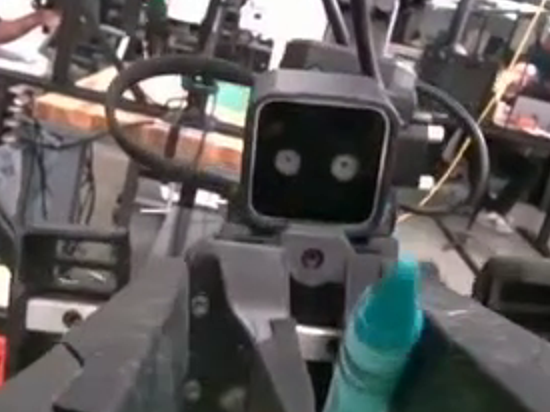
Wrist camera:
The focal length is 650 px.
From where the picture was taken, the crayon at column 359, row 381 is about 9.8 centimeters away.
Measured from the camera, the closer of the surface at column 311, row 217 and the surface at column 255, row 359 is the surface at column 255, row 359.
Comparing how far the surface at column 227, row 245 and the surface at column 473, row 335 are from the camera, the farther is the surface at column 227, row 245.
The range from the camera to the surface at column 241, row 347 is 16.9 centimeters.
The vector from the surface at column 241, row 347 to the crayon at column 359, row 381 has a length of 7.5 centimeters.
